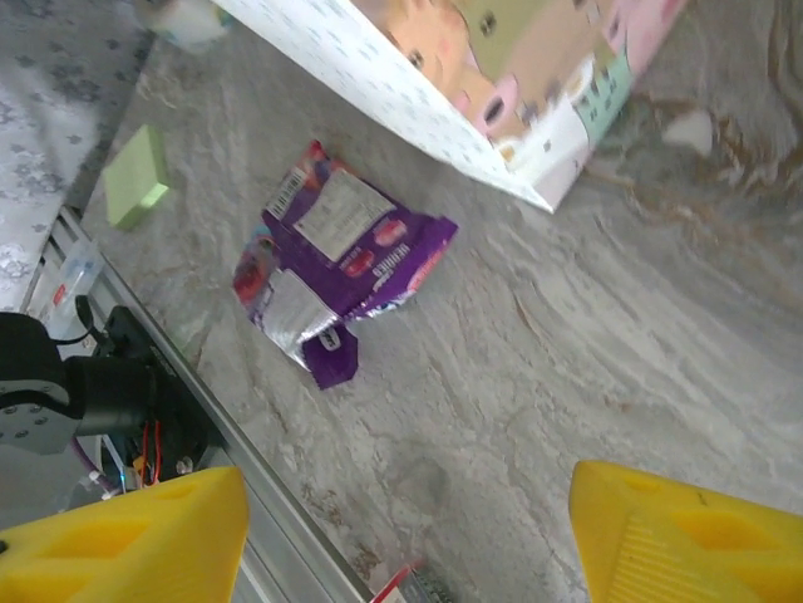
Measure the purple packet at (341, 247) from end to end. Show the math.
Actual span ≈ 10.6 cm
Edges: (278, 343), (379, 191)
Apparent span = sqrt((379 - 278)^2 + (343 - 191)^2) = 182 px
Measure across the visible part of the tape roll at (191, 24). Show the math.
Actual span ≈ 7.5 cm
Edges: (146, 27), (231, 27)
Apparent span = 231 - 146 = 85 px
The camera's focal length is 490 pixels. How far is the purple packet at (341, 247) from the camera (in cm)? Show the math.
Depth = focal length * actual span / apparent span = 490 * 10.6 / 182 = 28.5 cm
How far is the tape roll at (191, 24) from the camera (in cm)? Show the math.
Depth = focal length * actual span / apparent span = 490 * 7.5 / 85 = 43.2 cm
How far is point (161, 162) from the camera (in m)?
0.465
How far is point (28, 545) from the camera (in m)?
0.064
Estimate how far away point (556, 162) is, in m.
0.216
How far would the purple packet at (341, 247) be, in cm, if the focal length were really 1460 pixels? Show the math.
Depth = focal length * actual span / apparent span = 1460 * 10.6 / 182 = 85.0 cm
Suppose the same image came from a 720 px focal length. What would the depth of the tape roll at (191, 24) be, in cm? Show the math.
Depth = focal length * actual span / apparent span = 720 * 7.5 / 85 = 63.5 cm
